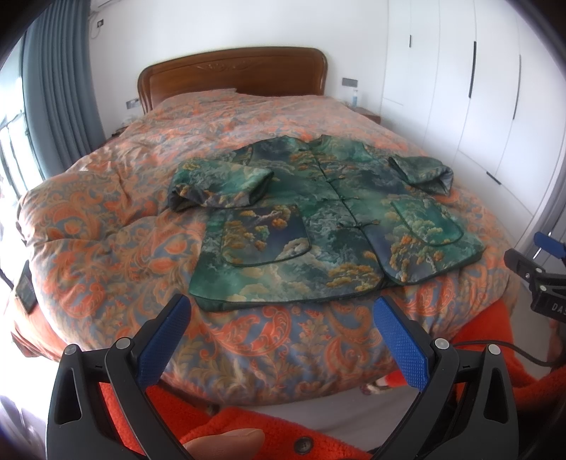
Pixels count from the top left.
Q1. I need to know which is nearer the camera, the spot at [129, 90] or the spot at [275, 382].
A1. The spot at [275, 382].

Q2. Can you tell if the green brocade jacket at [329, 219] is closer to the camera than the spot at [328, 280]?
A2. Nope.

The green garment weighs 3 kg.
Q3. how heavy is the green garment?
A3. The green garment weighs 3 kg.

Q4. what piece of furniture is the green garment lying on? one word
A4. bed

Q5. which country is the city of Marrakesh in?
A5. Marrakesh is in Morocco.

Q6. hey which is further back, the spot at [253, 119] or the orange paisley quilt at [106, 226]
A6. The spot at [253, 119].

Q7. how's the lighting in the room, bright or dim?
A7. bright, daylight from the left

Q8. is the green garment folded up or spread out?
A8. spread out flat

Q9. Depth-wise, which is further back, the spot at [117, 227] or the spot at [326, 67]?
A9. The spot at [326, 67].

